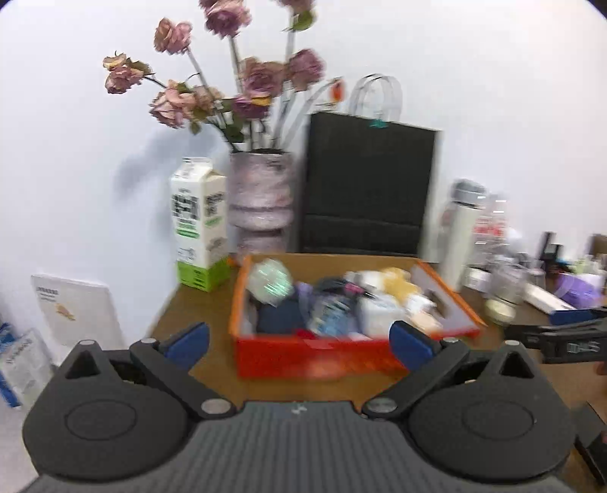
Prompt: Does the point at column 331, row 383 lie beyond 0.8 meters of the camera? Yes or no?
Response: no

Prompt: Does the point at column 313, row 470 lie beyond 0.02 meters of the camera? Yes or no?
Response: yes

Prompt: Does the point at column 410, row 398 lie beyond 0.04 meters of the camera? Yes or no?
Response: yes

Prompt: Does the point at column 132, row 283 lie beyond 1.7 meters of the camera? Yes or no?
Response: no

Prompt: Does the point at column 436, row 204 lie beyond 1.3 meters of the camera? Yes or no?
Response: no

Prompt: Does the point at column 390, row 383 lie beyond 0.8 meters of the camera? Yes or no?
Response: no

